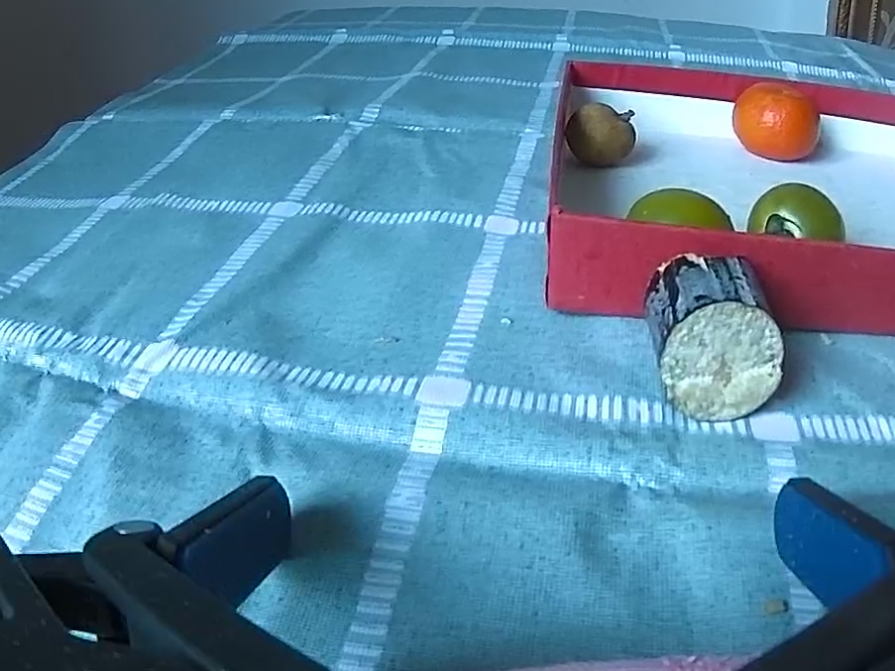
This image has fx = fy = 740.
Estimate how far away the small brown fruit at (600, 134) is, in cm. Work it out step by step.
Real size ≈ 3.1 cm
Edge pixels: (565, 134), (635, 134)
Size in pixels = 635 − 565 = 70 px
Depth = focal length × real size ÷ size in pixels = 740 × 3.1 ÷ 70 = 32.8 cm
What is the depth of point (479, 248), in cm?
26.9
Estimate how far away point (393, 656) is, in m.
0.129
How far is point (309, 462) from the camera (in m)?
0.172
